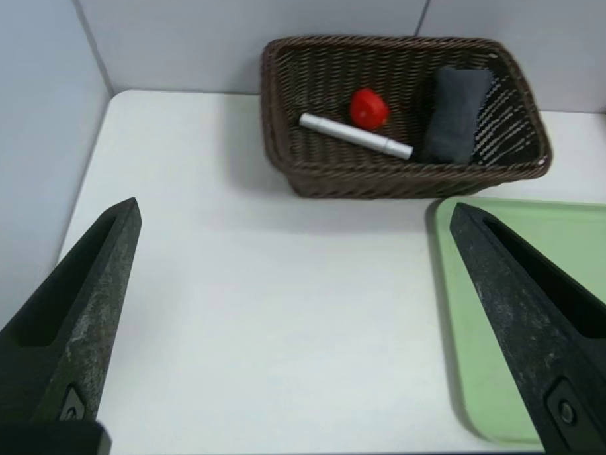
Which sits closer to the camera, the spot at (144, 218) or the spot at (16, 108), in this frame? the spot at (16, 108)
Let me know the depth of the spot at (250, 57). 21.6 in
Where along the depth axis is the spot at (294, 306), counting from the camera? 17.8 in
How far away does the spot at (362, 330) sit from the point where this was shot? 17.5 in
